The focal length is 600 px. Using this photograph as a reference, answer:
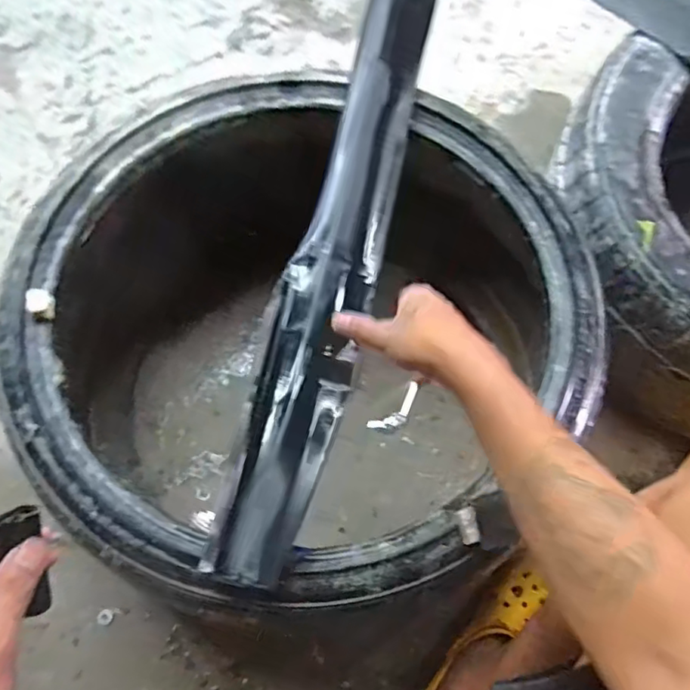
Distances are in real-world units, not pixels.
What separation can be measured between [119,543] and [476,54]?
3.366ft

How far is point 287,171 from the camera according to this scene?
941mm

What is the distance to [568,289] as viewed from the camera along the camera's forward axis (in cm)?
65.0

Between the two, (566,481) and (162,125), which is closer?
(566,481)

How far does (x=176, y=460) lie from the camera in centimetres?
82.8

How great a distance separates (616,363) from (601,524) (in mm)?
575

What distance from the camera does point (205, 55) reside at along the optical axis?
117.9cm

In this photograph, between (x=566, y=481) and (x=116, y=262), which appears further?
(x=116, y=262)

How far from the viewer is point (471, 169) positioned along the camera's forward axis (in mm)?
741

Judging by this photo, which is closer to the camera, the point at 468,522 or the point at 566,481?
the point at 566,481

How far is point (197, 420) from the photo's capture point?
0.869 m

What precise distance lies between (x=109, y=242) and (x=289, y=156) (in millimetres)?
276

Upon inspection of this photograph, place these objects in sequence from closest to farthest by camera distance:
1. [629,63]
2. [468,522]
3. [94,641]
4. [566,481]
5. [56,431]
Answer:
1. [566,481]
2. [468,522]
3. [56,431]
4. [94,641]
5. [629,63]

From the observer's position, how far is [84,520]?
53.7 centimetres

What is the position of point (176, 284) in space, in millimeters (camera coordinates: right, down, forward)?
(-238, -68, 924)

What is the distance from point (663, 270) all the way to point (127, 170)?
0.603 metres

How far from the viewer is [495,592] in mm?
699

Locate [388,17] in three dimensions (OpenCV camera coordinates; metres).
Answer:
(0.054, -0.351, 0.800)

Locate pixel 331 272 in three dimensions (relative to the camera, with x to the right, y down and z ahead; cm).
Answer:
(-1.1, -6.0, 63.7)

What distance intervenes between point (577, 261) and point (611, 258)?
0.093 meters

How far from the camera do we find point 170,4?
1234 millimetres

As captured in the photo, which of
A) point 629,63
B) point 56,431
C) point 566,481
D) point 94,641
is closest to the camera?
point 566,481

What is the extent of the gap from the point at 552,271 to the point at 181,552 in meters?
0.471
